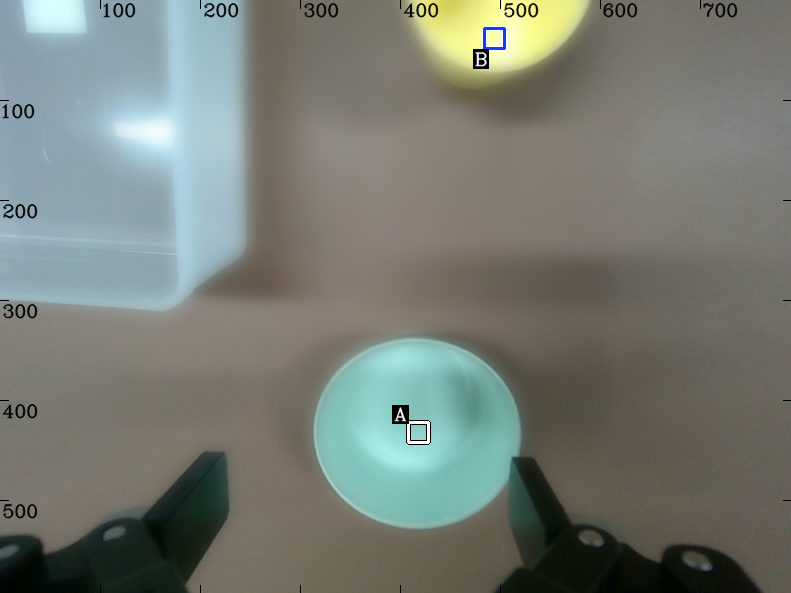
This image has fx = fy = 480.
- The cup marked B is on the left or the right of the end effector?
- Right
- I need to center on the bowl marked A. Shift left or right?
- Right
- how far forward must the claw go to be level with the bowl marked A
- 158 millimetres
